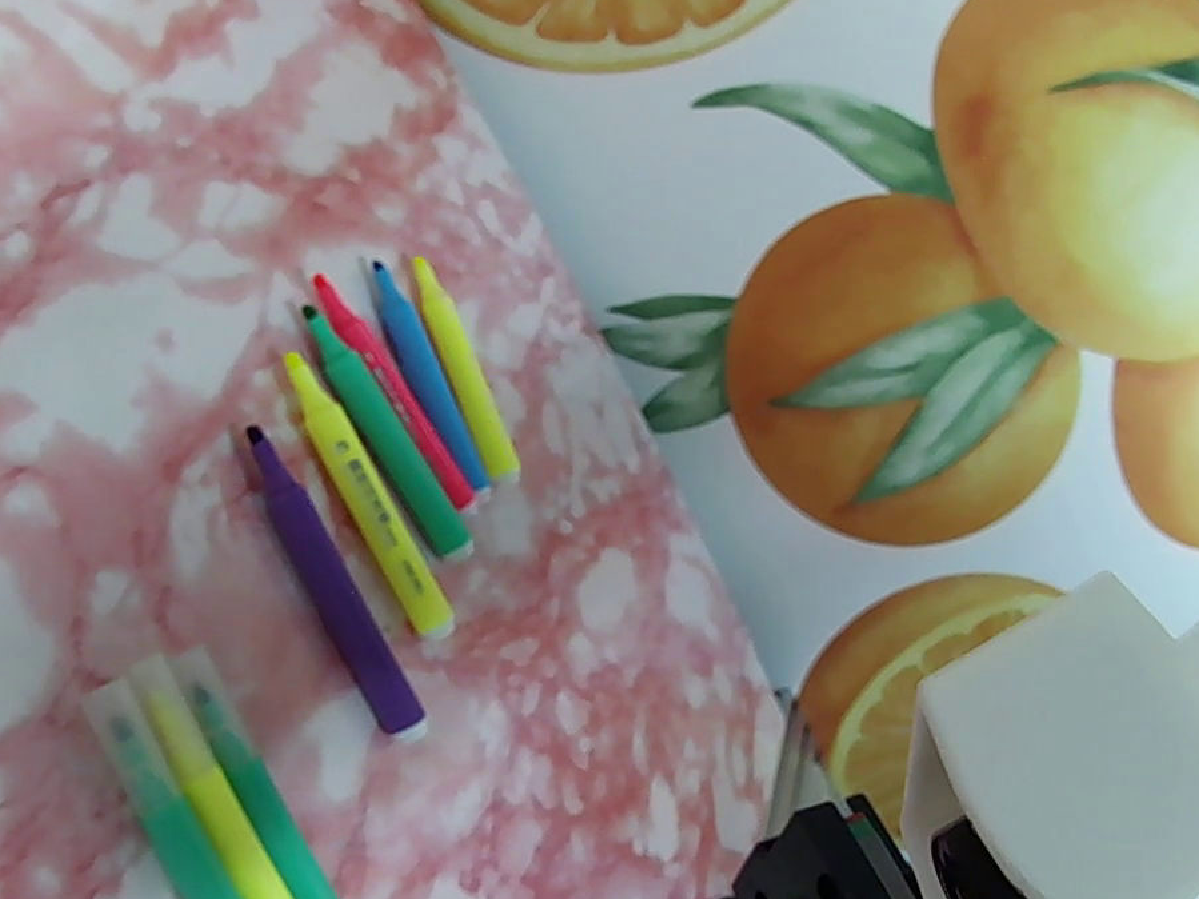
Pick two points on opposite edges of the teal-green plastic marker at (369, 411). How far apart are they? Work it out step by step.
Real size ~ 11.9 cm
Edge pixels: (305, 307), (460, 556)
Apparent size = sqrt((460 - 305)**2 + (556 - 307)**2) = 293 px
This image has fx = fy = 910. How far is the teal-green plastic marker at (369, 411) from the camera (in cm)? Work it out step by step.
Distance from the camera = focal length * real size / apparent size = 910 * 11.9 / 293 = 37.0 cm
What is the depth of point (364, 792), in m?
0.297
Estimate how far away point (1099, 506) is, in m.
0.588
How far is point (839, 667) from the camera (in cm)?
72.0
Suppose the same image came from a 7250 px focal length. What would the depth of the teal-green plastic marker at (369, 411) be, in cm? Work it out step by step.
Distance from the camera = focal length * real size / apparent size = 7250 * 11.9 / 293 = 294.5 cm
